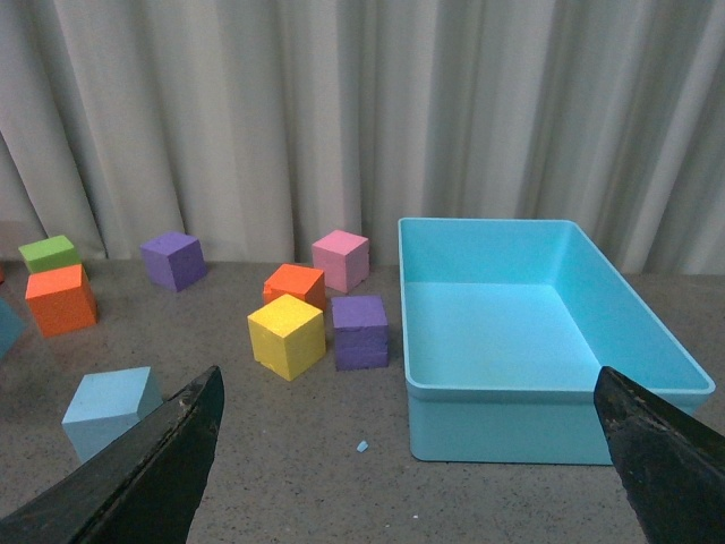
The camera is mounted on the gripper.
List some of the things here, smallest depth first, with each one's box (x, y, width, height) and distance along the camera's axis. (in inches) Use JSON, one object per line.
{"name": "light blue cube", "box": [62, 367, 100, 95], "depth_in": 14.8}
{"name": "yellow cube", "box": [248, 295, 78, 86], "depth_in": 18.3}
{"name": "purple cube", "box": [331, 296, 58, 75], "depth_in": 18.9}
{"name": "orange cube", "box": [25, 264, 72, 73], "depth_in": 21.6}
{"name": "orange cube", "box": [263, 264, 63, 47], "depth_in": 21.8}
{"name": "light blue bin", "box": [399, 219, 316, 246], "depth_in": 22.6}
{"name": "gray curtain", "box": [0, 0, 725, 273], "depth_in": 24.6}
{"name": "purple cube", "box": [140, 231, 66, 61], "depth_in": 24.6}
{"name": "green cube", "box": [19, 236, 63, 37], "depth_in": 24.6}
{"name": "pink cube", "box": [312, 230, 57, 64], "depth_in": 24.7}

